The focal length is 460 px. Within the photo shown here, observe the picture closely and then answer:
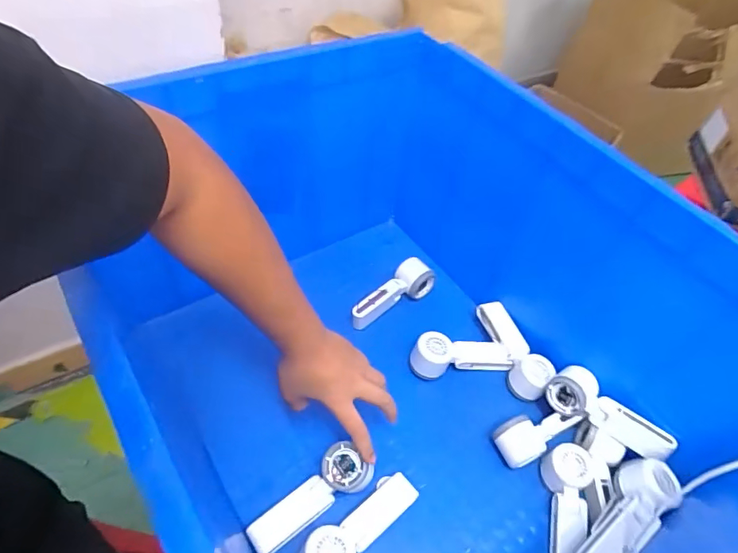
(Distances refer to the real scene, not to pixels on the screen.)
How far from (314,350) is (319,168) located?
393mm

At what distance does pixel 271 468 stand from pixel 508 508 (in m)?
0.320

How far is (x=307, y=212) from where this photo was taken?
2.903 ft

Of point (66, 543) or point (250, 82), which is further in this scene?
point (250, 82)

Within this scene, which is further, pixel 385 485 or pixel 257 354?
pixel 257 354

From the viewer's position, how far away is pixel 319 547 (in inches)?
19.88

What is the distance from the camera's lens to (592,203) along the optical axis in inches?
23.20

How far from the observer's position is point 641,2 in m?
1.421

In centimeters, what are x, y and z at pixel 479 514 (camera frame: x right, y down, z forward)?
(14.6, 31.3, 59.4)

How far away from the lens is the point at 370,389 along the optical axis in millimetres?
557

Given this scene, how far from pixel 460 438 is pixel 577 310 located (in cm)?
26.4

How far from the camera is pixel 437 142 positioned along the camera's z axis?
0.762 meters

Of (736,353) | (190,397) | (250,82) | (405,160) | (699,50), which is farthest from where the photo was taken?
(699,50)

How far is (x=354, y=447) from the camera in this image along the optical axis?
22.76 inches

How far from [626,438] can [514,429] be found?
15.0 cm

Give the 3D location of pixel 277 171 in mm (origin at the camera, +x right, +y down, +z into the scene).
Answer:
(-145, -168, 762)

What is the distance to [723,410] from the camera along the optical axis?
513 mm

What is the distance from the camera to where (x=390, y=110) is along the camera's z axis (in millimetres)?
724

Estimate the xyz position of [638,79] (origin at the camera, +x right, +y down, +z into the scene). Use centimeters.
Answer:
(92.0, -67.1, 156.6)

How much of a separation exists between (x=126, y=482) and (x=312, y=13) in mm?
1267

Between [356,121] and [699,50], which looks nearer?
[356,121]

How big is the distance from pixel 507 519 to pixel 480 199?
0.488 m

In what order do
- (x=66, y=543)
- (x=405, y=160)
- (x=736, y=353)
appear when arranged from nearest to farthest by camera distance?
(x=66, y=543), (x=736, y=353), (x=405, y=160)
